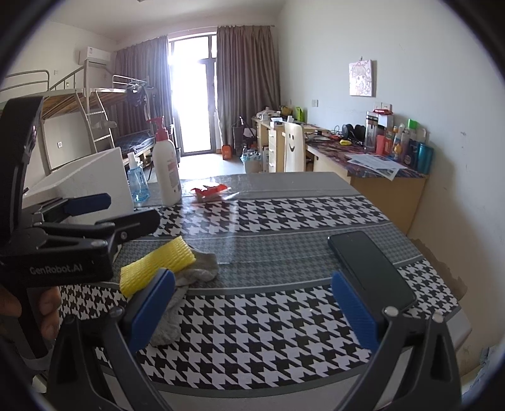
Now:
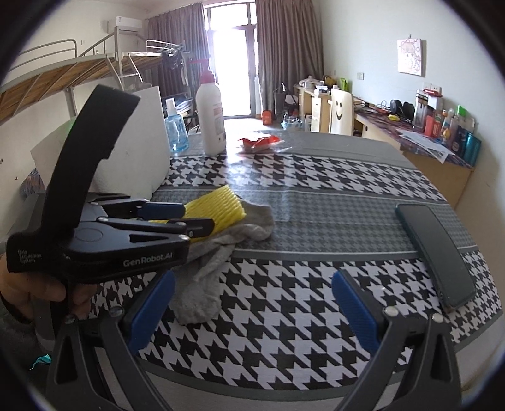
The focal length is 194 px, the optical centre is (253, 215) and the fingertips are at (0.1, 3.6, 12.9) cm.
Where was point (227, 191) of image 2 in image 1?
[180, 241]
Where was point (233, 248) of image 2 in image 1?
[187, 288]
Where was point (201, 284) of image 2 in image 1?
[165, 316]
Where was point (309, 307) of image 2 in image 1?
[246, 328]
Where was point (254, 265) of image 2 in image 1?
[203, 300]
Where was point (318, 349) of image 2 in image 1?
[255, 358]
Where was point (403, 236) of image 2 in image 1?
[334, 264]
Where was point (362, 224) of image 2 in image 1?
[295, 258]
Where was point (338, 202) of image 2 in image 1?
[275, 242]
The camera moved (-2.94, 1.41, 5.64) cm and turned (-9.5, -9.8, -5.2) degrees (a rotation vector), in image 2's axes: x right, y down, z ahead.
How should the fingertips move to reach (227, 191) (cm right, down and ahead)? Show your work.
In image 1: (180, 241)
Lens distortion: too large to triangulate
Depth by eye ~ 21.8 cm
Right of the camera = (x - centre x) * depth / focal length = (227 - 253) * 21.8 / 194 = -2.9 cm
Down from the camera = (y - centre y) * depth / focal length = (191 - 215) * 21.8 / 194 = -2.7 cm
From the fingertips = (right, down, depth) - fingertips = (-2.9, -2.7, 21.8) - (0.1, 3.6, 12.9) = (-3.0, -6.3, 8.9) cm
Between the fingers? no
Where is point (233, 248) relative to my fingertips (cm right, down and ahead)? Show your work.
In image 1: (187, 288)
Lens distortion: too large to triangulate
Depth by eye ~ 18.7 cm
Right of the camera = (x - centre x) * depth / focal length = (233 - 253) * 18.7 / 194 = -1.9 cm
Down from the camera = (y - centre y) * depth / focal length = (248 - 215) * 18.7 / 194 = 3.2 cm
From the fingertips = (right, down, depth) - fingertips = (-1.9, 3.2, 18.7) - (0.1, 3.6, 12.9) = (-2.0, -0.4, 5.8) cm
Between the fingers? no
